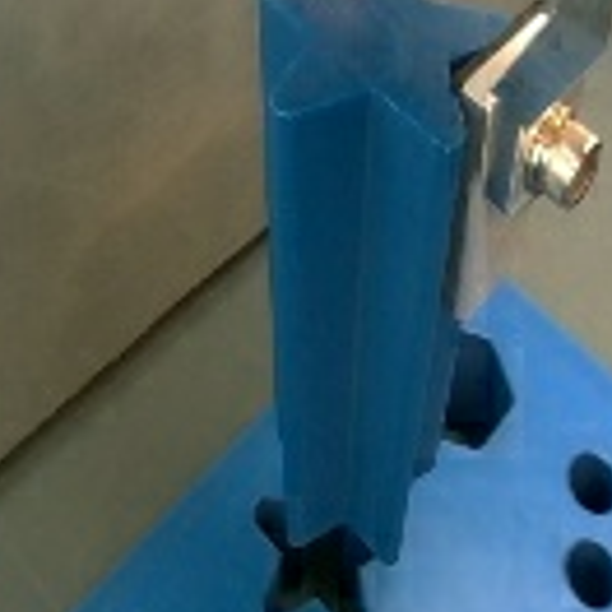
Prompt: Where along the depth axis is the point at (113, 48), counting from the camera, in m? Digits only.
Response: 0.315

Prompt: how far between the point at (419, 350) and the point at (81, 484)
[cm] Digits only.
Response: 19.7

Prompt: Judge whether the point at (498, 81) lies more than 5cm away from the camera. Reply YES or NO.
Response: YES

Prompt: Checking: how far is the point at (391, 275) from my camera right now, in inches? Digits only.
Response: 5.2

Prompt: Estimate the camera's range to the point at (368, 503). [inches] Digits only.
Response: 6.7

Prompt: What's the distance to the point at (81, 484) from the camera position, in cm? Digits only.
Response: 29.4

